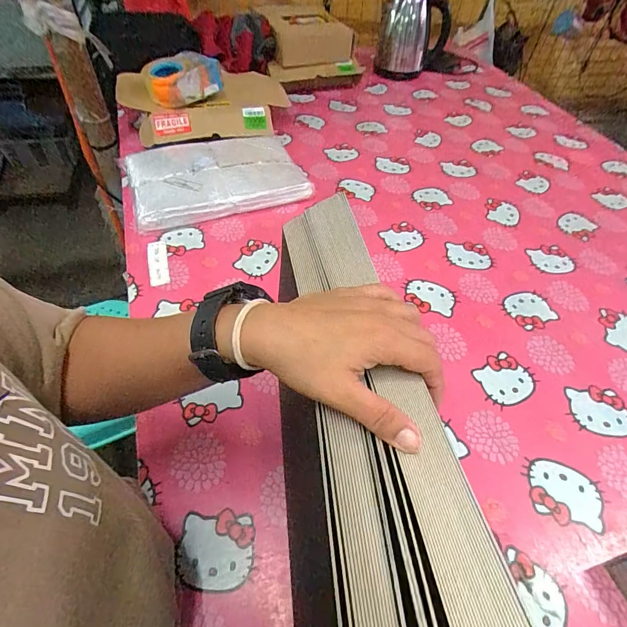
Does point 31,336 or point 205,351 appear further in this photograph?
point 31,336

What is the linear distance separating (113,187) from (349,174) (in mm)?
545

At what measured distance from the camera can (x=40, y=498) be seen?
0.632ft

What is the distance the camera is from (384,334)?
0.234m

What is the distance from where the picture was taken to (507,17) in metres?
1.471

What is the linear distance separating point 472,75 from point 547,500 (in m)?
1.450

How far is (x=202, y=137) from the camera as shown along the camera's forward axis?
2.773ft

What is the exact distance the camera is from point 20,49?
126.9 cm

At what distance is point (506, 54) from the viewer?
168.1 centimetres

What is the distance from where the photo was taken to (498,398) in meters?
0.532

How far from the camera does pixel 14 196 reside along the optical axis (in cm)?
190.6

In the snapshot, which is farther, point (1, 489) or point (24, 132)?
point (24, 132)

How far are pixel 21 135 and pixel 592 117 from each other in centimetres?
286.3

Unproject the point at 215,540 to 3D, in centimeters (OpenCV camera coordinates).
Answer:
(-10.3, 23.9, 41.2)

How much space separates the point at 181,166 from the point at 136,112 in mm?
279

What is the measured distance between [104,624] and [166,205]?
63.3 centimetres

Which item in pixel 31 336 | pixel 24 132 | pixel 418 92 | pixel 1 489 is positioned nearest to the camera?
pixel 1 489

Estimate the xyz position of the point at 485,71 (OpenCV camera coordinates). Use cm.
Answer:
(61.1, -86.0, 138.9)

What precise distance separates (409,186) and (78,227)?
163.2 cm

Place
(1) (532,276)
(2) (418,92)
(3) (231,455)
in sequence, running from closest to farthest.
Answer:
(3) (231,455)
(1) (532,276)
(2) (418,92)

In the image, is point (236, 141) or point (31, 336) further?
point (236, 141)

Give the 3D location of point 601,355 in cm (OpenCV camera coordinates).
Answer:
(43.5, 6.3, 58.9)

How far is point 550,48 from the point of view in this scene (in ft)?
5.564
